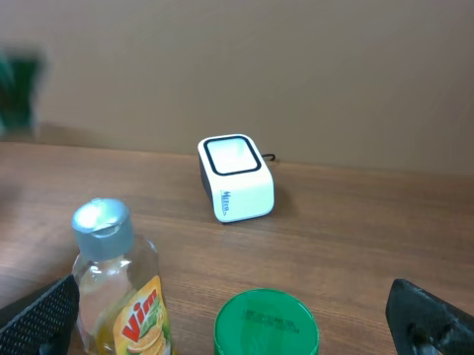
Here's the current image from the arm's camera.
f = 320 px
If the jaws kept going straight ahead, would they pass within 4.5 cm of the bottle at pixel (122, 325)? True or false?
False
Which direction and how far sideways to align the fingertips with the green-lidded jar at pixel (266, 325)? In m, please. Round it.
Right: 0.02 m
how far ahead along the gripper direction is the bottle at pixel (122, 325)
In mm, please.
65 mm
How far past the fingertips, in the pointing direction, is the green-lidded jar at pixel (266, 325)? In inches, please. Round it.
3 in
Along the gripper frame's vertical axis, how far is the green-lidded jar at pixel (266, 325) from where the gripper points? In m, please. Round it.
Down: 0.10 m
